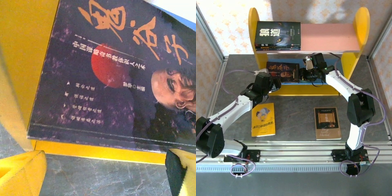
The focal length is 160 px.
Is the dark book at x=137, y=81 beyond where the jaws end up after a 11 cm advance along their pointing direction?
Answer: No
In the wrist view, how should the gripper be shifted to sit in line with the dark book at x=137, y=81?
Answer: Right by 2.8 cm, then up by 2.4 cm
